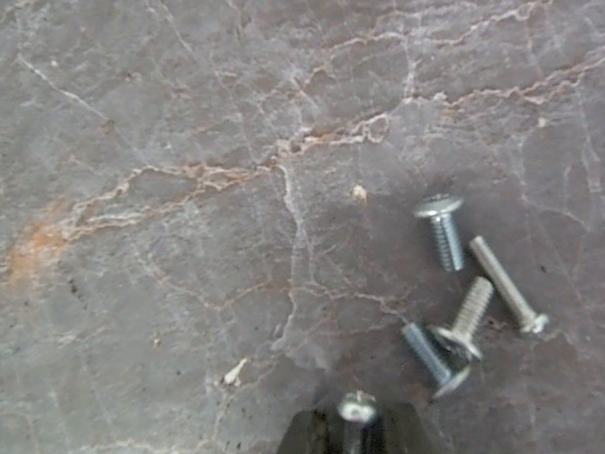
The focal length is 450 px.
[request] What depth would a depth sensor at the camera report for the surface at (152, 179)? Use millimeters. Tell me briefly.
[reply] Measured from the camera, the surface at (152, 179) is 112 millimeters away.
[request] How far is the surface at (170, 387) from me, looking through this camera? Use millimeters. Tell me briefly.
[reply] The estimated depth of the surface at (170, 387) from the camera is 109 millimeters.
[request] How far away does the surface at (54, 380) sit from the point where this was shot? Use millimeters. Tell me briefly.
[reply] The camera sees the surface at (54, 380) at a depth of 114 millimeters.
[request] What distance is there between the surface at (404, 223) and the surface at (273, 413)? Use millimeters. Tell me briefly.
[reply] distance from the surface at (404, 223) to the surface at (273, 413) is roughly 50 millimeters
[request] Give me the depth of the surface at (465, 113). Use millimeters. Tell me briefly.
[reply] In camera coordinates, the surface at (465, 113) has a depth of 100 millimeters.
[request] Please tell me the depth of the surface at (273, 413) as seen from the camera. Use millimeters. Tell me briefly.
[reply] Seen from the camera, the surface at (273, 413) lies at a depth of 105 millimeters.
